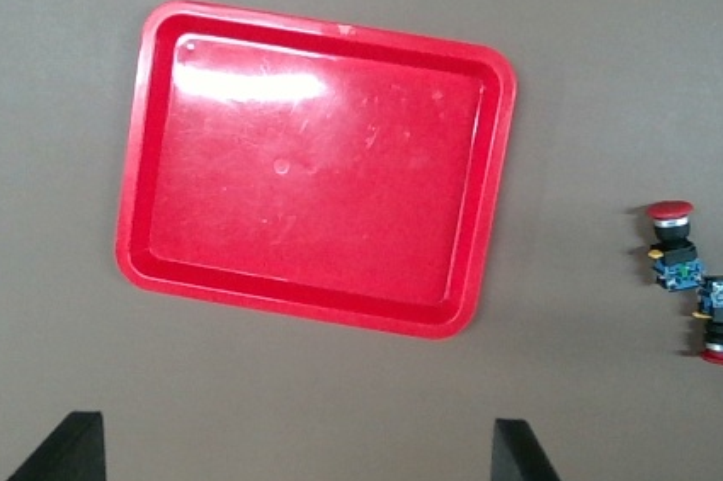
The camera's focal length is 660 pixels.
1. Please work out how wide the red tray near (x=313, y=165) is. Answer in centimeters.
33.2cm.
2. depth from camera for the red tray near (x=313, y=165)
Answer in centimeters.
61.7cm.
